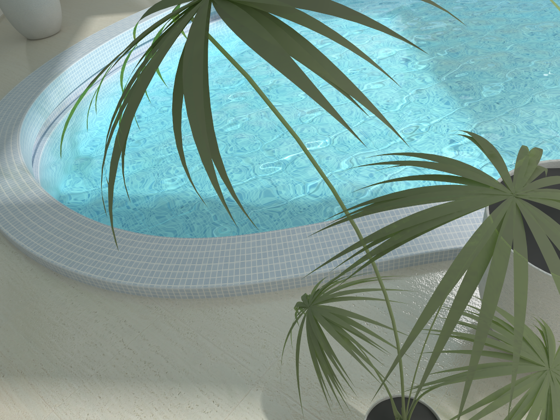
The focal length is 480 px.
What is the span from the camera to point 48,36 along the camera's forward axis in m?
5.67

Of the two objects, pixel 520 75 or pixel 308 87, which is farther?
pixel 520 75

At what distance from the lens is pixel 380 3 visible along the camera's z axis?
5.93m

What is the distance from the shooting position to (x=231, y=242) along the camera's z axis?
8.35 feet

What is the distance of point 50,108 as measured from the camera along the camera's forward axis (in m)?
4.41

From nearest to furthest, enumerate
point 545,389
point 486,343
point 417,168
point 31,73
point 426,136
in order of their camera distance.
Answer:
point 545,389 → point 486,343 → point 417,168 → point 426,136 → point 31,73

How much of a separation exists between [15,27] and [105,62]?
4.40ft

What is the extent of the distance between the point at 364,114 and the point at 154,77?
2348 millimetres

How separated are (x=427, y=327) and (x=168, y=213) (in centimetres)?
193

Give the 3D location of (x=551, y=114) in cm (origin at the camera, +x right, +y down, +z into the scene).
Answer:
(206, -73, 369)

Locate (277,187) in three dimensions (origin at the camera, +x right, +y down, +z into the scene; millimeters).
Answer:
(-17, -159, 3406)

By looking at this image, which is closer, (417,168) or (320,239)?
(320,239)

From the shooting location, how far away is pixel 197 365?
6.89ft

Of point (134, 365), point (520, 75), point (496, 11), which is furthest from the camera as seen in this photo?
point (496, 11)

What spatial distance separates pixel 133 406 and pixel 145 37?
180 inches

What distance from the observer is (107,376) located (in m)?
2.11

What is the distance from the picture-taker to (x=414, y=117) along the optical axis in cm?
388

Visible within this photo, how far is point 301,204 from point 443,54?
2.50 m

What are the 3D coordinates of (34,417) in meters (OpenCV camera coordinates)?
(-1.02, 0.86, 2.01)

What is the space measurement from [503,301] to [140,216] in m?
2.42

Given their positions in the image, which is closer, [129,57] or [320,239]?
[320,239]

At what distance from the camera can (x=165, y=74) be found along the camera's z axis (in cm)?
509

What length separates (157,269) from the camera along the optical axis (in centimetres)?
246
